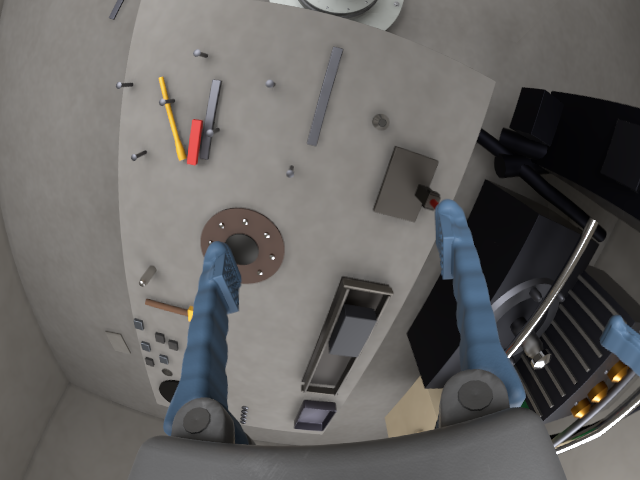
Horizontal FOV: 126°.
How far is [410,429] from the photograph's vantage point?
1.41 metres

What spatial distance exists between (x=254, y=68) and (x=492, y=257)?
3.682ft

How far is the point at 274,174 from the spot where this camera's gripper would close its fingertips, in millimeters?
497

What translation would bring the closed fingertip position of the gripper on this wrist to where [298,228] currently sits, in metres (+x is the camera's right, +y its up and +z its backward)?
(-0.060, 0.029, -0.527)

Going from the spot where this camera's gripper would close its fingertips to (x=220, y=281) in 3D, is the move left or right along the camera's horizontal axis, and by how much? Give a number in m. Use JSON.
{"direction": "left", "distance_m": 0.059}

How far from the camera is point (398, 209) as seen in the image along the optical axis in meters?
0.66

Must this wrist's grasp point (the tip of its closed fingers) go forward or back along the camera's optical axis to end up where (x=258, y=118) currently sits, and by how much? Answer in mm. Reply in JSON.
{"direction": "forward", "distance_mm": 399}

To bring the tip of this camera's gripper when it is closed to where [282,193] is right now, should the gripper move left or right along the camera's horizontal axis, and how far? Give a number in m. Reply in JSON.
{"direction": "left", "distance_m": 0.094}

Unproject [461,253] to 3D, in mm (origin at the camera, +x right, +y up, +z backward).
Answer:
(62, -6, -118)

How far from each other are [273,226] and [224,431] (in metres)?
0.64

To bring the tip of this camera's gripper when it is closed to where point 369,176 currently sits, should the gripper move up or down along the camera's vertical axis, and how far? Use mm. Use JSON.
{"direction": "up", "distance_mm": 146}

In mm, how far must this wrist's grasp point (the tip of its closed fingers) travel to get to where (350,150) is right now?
486

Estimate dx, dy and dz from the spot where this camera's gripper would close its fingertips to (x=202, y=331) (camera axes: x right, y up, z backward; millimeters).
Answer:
(-56, -36, 68)

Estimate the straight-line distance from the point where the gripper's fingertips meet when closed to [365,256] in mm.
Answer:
583

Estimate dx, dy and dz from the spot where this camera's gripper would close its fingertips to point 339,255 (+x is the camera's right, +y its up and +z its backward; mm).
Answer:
(42, -38, -567)

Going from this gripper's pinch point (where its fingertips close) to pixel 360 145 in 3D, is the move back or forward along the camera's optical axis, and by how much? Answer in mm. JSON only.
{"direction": "forward", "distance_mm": 435}

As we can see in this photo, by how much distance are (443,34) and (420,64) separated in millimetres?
722

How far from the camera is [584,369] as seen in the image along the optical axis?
0.85 m

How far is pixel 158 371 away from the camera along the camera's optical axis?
0.99 meters

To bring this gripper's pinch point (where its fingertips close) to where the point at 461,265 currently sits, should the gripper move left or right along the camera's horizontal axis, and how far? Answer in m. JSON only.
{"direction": "right", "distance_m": 0.051}
